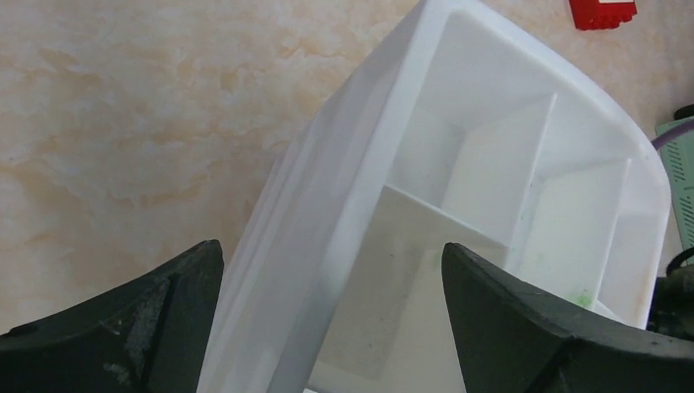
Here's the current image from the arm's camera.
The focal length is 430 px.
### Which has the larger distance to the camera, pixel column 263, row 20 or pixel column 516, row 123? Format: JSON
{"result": "pixel column 263, row 20"}

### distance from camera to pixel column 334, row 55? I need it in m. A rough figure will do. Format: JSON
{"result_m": 0.42}

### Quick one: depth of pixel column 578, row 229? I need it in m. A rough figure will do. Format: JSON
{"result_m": 0.20}

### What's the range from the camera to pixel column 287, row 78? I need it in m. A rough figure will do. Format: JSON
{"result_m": 0.40}

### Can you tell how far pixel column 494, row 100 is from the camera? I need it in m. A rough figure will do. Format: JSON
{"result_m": 0.20}

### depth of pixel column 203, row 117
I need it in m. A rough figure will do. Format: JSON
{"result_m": 0.37}

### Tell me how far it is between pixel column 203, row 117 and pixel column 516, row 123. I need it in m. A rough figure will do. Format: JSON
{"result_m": 0.27}

